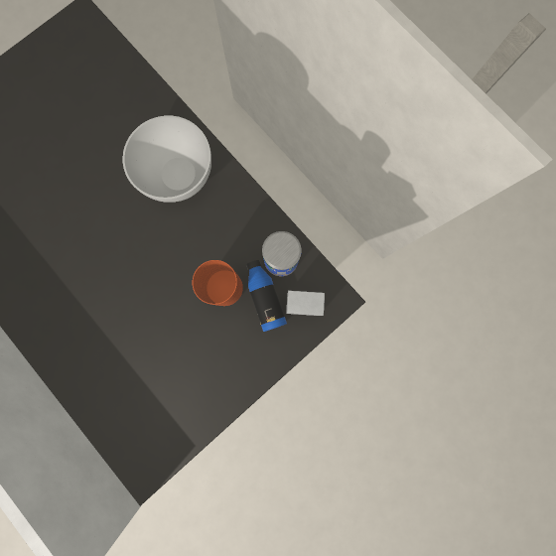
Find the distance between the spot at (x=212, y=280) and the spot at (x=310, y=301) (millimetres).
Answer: 224 mm
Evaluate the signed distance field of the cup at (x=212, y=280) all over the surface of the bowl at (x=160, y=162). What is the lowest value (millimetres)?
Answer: 149 mm
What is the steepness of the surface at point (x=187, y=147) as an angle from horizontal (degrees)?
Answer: 46 degrees
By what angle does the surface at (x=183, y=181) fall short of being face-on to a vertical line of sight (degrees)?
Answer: 0 degrees
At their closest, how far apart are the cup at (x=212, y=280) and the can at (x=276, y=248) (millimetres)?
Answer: 60 mm
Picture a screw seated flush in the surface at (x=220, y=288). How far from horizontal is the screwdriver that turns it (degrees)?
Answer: 90 degrees
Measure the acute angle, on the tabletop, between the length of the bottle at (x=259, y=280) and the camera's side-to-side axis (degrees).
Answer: 71 degrees
